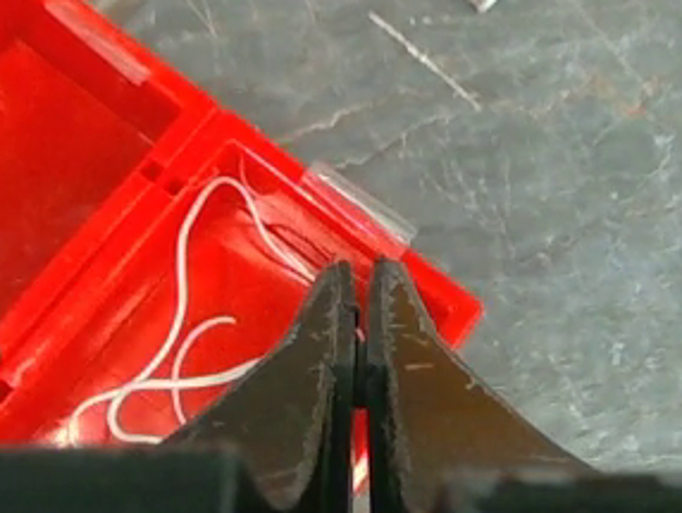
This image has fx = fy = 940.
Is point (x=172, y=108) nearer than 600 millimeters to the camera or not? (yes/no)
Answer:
yes
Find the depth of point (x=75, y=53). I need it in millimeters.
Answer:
364
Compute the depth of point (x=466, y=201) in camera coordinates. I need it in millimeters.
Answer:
427
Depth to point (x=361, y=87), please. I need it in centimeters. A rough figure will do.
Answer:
43
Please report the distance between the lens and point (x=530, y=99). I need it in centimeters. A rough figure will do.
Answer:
44
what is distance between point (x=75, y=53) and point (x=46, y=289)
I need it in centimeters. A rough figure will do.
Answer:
10
